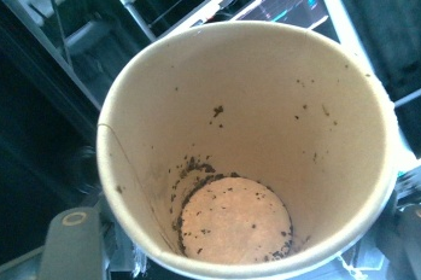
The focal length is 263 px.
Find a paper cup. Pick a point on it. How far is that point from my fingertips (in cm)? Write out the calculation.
Where the fingertips would meet: at (231, 159), depth: about 11.2 cm
Paper cup: at (245, 150), depth: about 14.7 cm
Forward = object depth - fingertip depth = 14.7 - 11.2 = 3.5 cm
Right of the fingertips: about 1.1 cm
Down from the fingertips: about -0.3 cm
Straight-line distance = sqrt(forward^2 + right^2 + down^2) = sqrt(3.5^2 + 1.1^2 + (-0.3)^2) = 3.7 cm
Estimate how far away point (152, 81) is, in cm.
9.0
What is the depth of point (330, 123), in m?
0.090
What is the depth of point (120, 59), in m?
1.607
